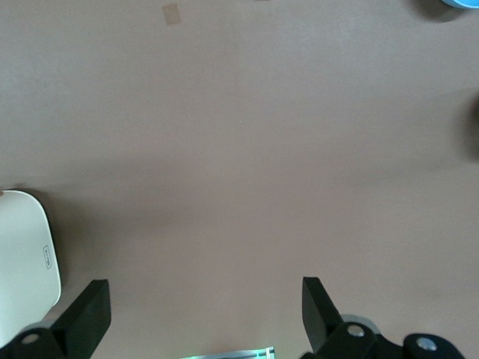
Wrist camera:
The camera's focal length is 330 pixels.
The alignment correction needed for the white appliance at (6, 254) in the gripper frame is 12.1 inches to the left and 3.8 inches down.
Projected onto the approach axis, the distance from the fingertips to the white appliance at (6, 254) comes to 11.4 inches.
